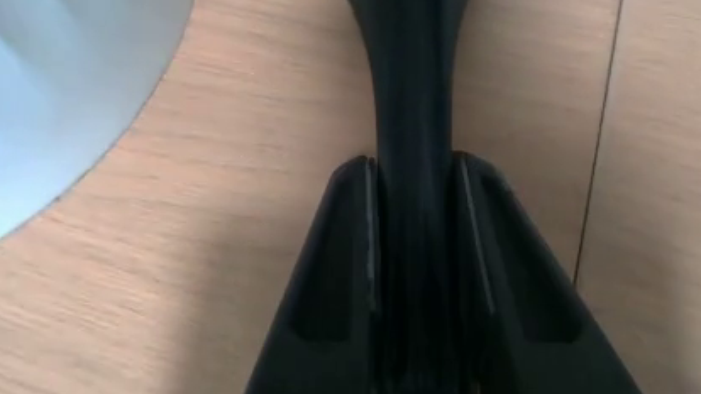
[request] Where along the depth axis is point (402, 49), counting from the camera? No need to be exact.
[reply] 0.12 m.
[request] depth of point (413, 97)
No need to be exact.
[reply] 0.12 m.
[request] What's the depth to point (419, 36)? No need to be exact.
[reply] 0.12 m.
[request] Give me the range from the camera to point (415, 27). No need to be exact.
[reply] 0.12 m.
